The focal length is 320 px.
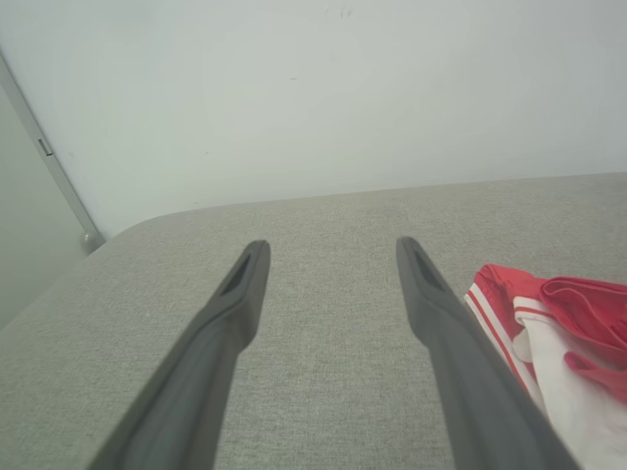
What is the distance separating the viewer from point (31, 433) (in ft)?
0.766

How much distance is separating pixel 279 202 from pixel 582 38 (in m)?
0.580

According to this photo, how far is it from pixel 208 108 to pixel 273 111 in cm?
12.9

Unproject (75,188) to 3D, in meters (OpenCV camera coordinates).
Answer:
(-0.559, -0.109, 0.797)

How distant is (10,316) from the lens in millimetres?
655

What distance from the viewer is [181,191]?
29.54 inches

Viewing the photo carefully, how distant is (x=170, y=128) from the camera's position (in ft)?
2.203

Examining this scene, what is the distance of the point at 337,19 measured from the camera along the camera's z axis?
1.696ft

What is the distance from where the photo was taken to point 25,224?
0.690 meters

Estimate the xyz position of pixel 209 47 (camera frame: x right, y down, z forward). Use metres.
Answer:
(-0.185, -0.336, 0.575)

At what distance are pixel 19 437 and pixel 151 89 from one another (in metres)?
0.592

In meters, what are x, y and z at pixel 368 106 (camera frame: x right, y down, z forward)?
(0.103, -0.240, 0.581)

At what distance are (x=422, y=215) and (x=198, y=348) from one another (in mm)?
350

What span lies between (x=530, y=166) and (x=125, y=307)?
703 millimetres

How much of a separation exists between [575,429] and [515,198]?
299 mm

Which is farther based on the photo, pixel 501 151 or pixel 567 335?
pixel 501 151

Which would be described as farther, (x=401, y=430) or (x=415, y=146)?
(x=415, y=146)

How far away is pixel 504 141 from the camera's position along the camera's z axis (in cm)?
57.3

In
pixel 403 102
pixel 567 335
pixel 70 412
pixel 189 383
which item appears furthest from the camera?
pixel 403 102

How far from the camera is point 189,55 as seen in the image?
0.588 metres

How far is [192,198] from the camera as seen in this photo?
0.755 m

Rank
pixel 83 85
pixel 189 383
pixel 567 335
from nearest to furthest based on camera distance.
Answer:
pixel 189 383 → pixel 567 335 → pixel 83 85
